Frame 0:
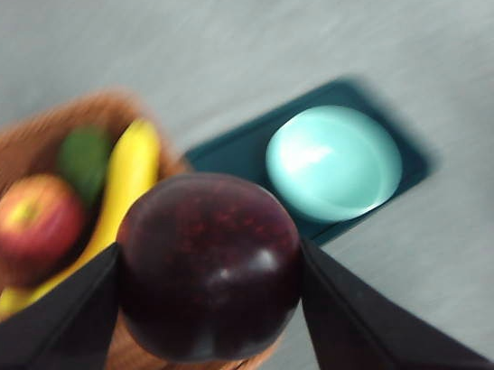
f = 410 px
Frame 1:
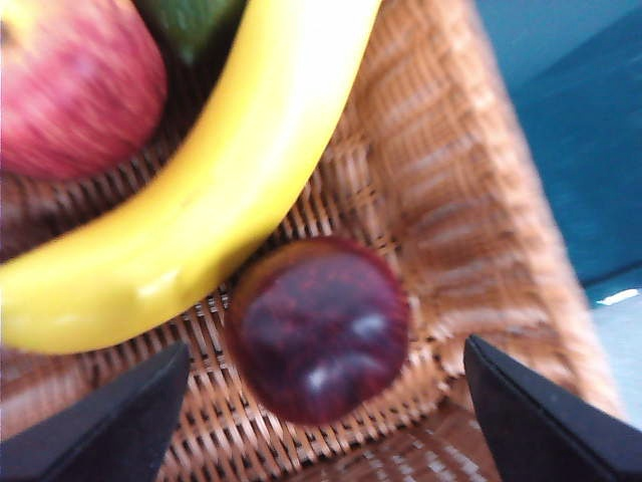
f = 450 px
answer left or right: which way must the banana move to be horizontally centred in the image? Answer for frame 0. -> right
